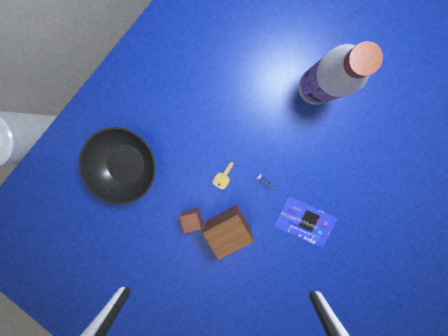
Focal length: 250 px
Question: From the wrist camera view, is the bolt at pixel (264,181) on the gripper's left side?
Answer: No

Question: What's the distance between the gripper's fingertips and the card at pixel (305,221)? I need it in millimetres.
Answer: Roughly 305 mm.

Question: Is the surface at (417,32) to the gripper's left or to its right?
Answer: Right, judging by the image.

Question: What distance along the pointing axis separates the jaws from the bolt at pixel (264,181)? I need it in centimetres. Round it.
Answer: Roughly 27 cm ahead of the tips.

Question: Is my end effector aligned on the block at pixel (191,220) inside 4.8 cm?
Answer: No

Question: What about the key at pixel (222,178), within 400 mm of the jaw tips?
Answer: Yes

